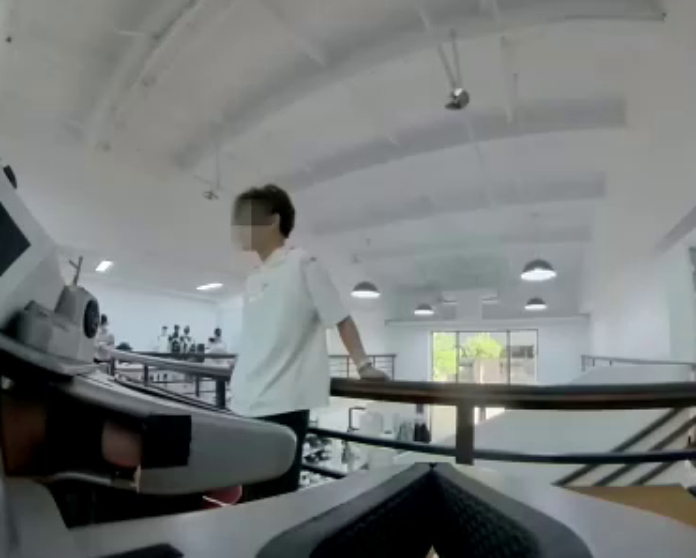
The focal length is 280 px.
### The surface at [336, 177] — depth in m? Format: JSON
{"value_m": 3.88}

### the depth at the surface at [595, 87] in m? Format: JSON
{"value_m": 1.90}

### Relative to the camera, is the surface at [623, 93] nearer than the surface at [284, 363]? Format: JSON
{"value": false}

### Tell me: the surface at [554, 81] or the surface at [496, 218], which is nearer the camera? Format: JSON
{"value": "surface at [554, 81]"}

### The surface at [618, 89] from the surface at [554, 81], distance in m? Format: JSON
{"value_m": 0.70}

